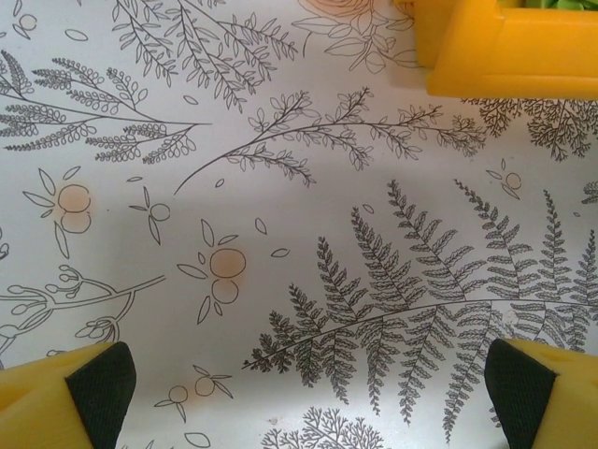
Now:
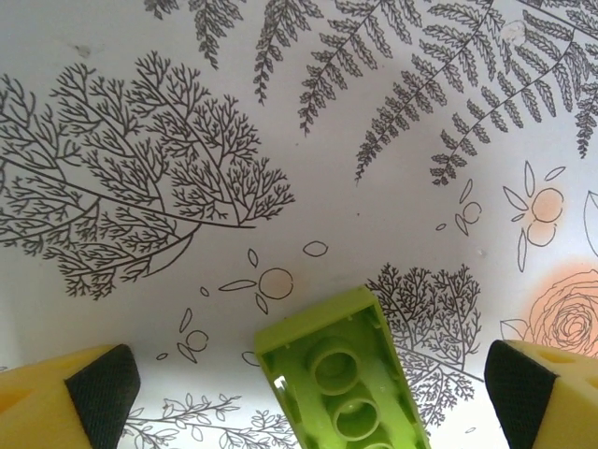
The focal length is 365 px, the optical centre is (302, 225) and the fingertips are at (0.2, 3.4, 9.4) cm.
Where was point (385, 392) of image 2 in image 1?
out of view
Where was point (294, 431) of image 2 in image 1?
out of view
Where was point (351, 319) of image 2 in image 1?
out of view
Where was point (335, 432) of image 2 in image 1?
out of view
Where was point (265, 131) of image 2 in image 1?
[384, 431]
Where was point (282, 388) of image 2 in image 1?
out of view
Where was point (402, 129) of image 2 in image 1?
[465, 399]
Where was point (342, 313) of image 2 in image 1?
out of view
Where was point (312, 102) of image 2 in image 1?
[407, 403]
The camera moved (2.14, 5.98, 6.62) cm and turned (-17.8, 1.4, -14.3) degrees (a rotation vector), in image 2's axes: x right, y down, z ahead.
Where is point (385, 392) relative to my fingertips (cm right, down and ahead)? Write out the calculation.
Same point in image 1: out of view, so can't triangulate
Depth ~ 10.0 cm
Right of the camera = (x - centre x) * depth / focal length = (385 - 302) * 10.0 / 365 = 2.3 cm
Down from the camera = (y - centre y) * depth / focal length = (392 - 225) * 10.0 / 365 = 4.6 cm
From the fingertips = (right, down, depth) - fingertips = (2.3, 4.6, 10.0) - (0.2, 3.4, 9.4) = (2.1, 1.2, 0.6) cm
Between the fingers? maybe
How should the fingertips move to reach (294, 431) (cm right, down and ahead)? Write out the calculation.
Same point in image 1: out of view, so can't triangulate
Depth ~ 9.3 cm
Right of the camera = (x - centre x) * depth / focal length = (294 - 302) * 9.3 / 365 = -0.2 cm
Down from the camera = (y - centre y) * depth / focal length = (431 - 225) * 9.3 / 365 = 5.2 cm
From the fingertips = (right, down, depth) - fingertips = (-0.2, 5.2, 9.3) - (0.2, 3.4, 9.4) = (-0.4, 1.8, -0.1) cm
Between the fingers? maybe
